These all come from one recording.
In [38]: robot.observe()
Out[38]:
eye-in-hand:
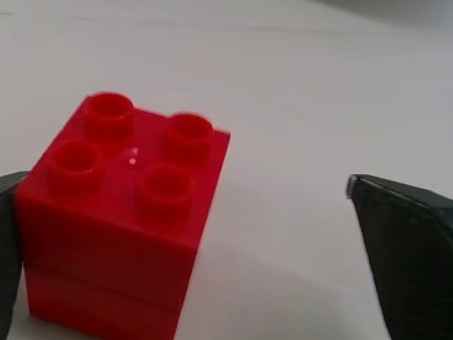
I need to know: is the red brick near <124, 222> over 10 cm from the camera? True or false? false
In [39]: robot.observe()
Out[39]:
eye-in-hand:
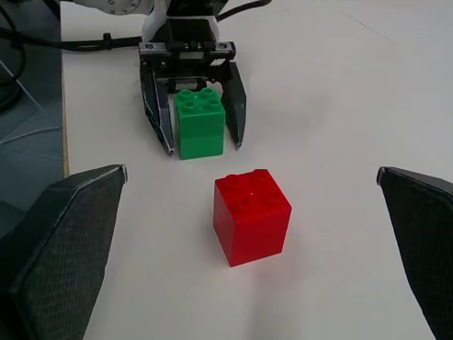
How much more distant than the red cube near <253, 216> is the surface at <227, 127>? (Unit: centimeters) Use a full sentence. With the red cube near <253, 216> set to zero depth, the surface at <227, 127> sits at 11.1 cm.
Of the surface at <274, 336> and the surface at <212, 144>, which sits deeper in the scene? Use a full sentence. From the camera's viewpoint, the farther of the surface at <274, 336> and the surface at <212, 144> is the surface at <212, 144>.
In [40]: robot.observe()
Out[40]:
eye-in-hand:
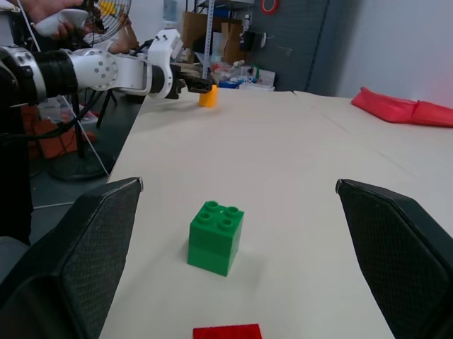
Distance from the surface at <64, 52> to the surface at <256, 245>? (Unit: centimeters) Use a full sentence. Measured point to point, the surface at <256, 245> and the surface at <64, 52> are 34.2 cm apart.
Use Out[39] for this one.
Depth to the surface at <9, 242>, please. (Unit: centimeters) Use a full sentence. The estimated depth of the surface at <9, 242> from the camera is 6.1 cm.
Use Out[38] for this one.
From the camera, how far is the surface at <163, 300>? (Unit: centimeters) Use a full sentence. The surface at <163, 300> appears at a camera distance of 8.4 cm.
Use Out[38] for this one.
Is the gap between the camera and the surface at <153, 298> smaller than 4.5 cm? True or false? false
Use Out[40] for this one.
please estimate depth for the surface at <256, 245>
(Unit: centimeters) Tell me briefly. The camera depth at the surface at <256, 245> is 23.1 cm.
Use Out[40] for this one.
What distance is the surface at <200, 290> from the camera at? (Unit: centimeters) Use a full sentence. Relative to the camera, the surface at <200, 290> sits at a depth of 18.6 cm.
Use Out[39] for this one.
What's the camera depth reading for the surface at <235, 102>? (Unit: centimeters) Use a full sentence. The surface at <235, 102> appears at a camera distance of 27.7 cm.
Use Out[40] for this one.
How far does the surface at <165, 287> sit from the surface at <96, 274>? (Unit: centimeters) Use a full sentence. The real-world distance between the surface at <96, 274> and the surface at <165, 287> is approximately 13.2 cm.
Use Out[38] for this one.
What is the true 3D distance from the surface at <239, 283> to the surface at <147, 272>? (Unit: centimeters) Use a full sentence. The surface at <239, 283> and the surface at <147, 272> are 3.3 cm apart.
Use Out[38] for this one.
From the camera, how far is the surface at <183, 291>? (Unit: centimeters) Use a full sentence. Seen from the camera, the surface at <183, 291> lies at a depth of 8.3 cm.
